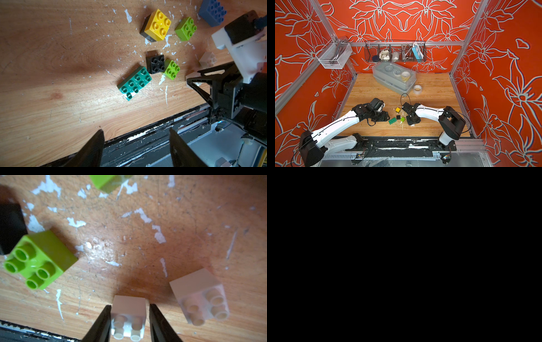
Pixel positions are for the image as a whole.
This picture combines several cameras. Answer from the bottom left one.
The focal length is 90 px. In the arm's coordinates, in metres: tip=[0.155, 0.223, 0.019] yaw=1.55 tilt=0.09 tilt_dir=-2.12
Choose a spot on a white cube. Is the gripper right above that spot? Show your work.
White cube: pixel (128, 311)
Where the gripper would land: (131, 310)
Gap right in the picture ≈ -0.002 m
Gap up in the picture ≈ 0.010 m
Picture right, in the arm's axes = (cos(yaw), sin(yaw)) = (cos(1.55), sin(1.55)) = (0.021, 1.000)
Picture up, in the arm's axes = (-sin(yaw), cos(yaw)) = (-1.000, 0.021)
Move = gap right · picture right + gap up · picture up = -0.002 · (0.021, 1.000) + 0.010 · (-1.000, 0.021) = (-0.010, -0.002) m
New position = tip + move = (0.155, 0.223) + (-0.010, -0.002) = (0.145, 0.221) m
Length of the move = √((-0.010)² + (-0.002)²) = 0.010 m
Lined up (within 0.02 m)? 0.010 < 0.02, so yes
